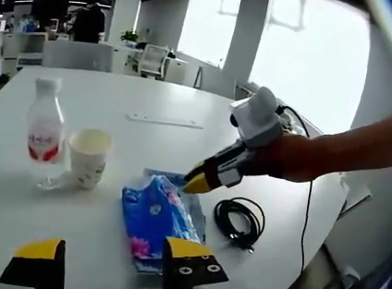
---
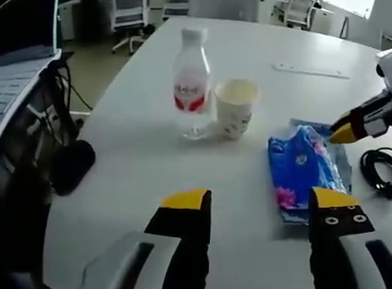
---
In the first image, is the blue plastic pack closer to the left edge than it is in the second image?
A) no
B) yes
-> B
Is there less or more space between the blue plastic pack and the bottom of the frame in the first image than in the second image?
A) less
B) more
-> A
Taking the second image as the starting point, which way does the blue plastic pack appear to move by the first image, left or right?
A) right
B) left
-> B
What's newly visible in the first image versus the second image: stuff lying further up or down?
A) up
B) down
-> A
